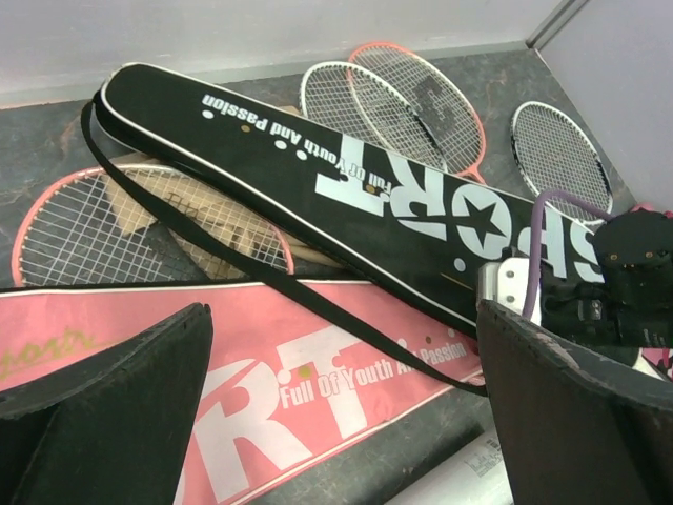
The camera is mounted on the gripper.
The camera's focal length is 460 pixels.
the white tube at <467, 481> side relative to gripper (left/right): Right.
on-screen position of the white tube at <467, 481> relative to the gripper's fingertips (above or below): Below.
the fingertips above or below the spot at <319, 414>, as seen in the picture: Above.
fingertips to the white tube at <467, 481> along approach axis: 2 cm.
